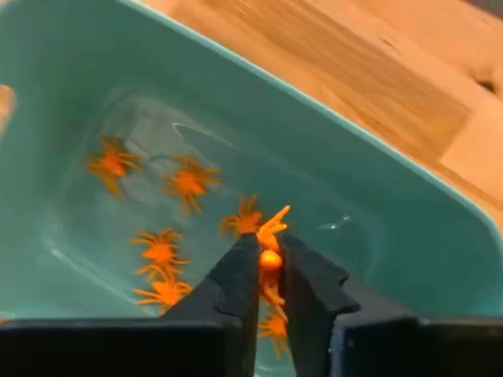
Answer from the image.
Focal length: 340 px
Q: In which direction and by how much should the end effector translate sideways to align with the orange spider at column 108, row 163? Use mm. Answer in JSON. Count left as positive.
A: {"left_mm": 84}
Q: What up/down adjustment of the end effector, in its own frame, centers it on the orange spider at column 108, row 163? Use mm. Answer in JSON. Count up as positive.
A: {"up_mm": 2}
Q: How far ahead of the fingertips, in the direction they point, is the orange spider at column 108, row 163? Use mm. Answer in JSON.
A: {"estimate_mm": 86}
